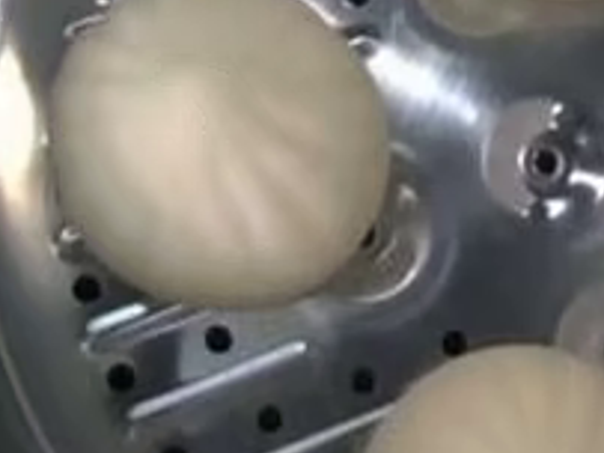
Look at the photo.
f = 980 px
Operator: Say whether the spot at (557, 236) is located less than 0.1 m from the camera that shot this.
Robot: no
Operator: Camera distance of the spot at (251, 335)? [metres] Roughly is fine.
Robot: 0.25 m
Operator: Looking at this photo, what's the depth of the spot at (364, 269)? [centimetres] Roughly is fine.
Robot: 25 cm
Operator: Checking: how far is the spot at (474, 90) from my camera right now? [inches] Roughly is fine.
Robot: 10 in
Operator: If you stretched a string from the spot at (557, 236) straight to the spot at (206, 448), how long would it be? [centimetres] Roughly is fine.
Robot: 10 cm
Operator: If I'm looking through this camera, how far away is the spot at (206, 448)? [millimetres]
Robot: 247 mm
